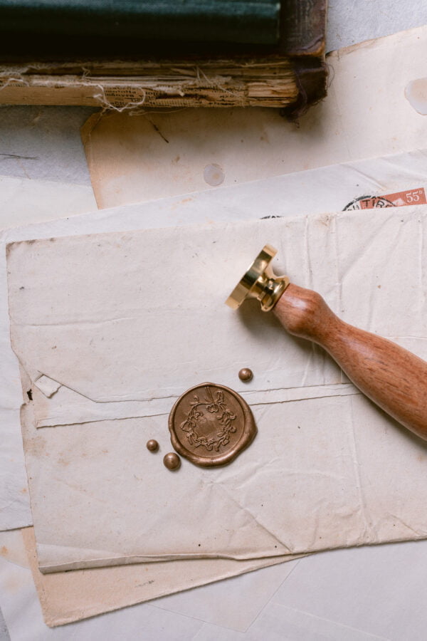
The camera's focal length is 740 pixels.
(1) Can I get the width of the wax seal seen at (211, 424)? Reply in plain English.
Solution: The real-world width of the wax seal seen at (211, 424) is close to 2.9 cm.
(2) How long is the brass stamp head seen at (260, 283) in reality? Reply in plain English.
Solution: The longest side of the brass stamp head seen at (260, 283) is approximately 2.4 cm.
